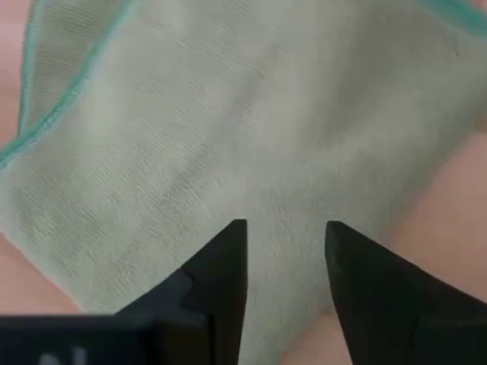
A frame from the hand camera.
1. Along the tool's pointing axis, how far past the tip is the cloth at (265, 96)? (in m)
0.081 m more.
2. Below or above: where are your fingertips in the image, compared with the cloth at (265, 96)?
The fingertips appear below the cloth at (265, 96) in the image.
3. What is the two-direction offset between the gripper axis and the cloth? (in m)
Go 0.008 m left and 0.027 m up.
